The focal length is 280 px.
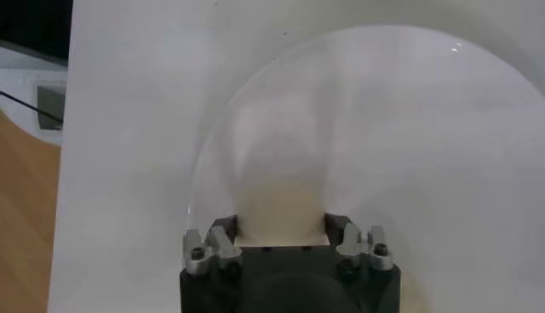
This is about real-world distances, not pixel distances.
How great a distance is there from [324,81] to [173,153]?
0.149 metres

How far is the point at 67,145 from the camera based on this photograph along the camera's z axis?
0.261 meters

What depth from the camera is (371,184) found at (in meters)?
0.246

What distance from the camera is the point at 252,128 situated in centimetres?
23.6

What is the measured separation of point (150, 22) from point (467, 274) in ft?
1.193

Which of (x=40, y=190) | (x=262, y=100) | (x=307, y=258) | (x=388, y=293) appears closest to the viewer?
(x=388, y=293)

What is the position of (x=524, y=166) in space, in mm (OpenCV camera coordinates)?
(214, 6, 240)

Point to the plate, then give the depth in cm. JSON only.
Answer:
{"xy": [409, 128], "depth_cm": 24.6}

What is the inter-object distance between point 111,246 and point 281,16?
0.862ft

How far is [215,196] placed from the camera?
0.259 meters

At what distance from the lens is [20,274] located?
3.208 ft

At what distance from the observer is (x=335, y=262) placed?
151 mm

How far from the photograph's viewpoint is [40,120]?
818 mm

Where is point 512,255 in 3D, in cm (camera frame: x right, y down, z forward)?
(20.2, 8.2, 23.9)

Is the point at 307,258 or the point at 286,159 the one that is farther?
the point at 286,159

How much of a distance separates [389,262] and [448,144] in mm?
149

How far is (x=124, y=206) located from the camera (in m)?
0.257

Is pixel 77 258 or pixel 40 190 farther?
pixel 40 190
